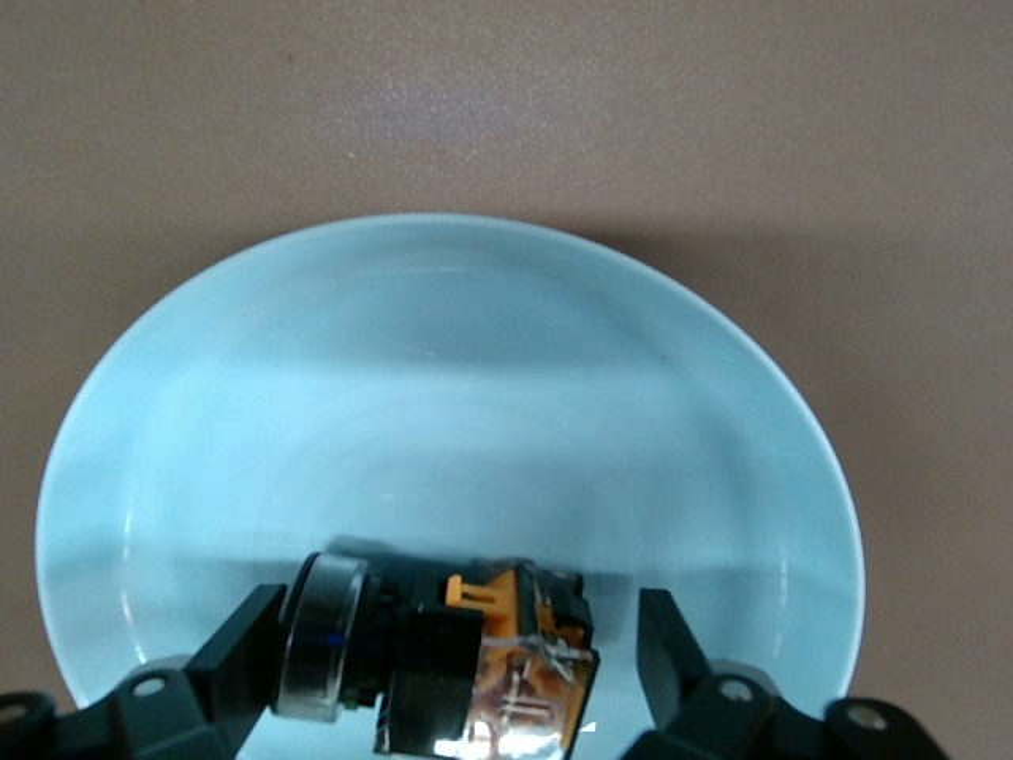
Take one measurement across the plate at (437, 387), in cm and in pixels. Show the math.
True span ≈ 16.6 cm
Opposite edges: (59, 436), (855, 522)
Span in pixels = √((855 - 59)² + (522 - 436)²) = 801 px
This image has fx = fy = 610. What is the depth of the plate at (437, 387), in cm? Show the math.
Distance from the camera = focal length × true span / span in pixels = 610 × 16.6 / 801 = 12.6 cm
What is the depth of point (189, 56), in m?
0.12
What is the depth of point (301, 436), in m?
0.14
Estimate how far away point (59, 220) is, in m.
0.13
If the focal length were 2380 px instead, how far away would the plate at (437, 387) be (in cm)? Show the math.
Distance from the camera = focal length × true span / span in pixels = 2380 × 16.6 / 801 = 49.3 cm
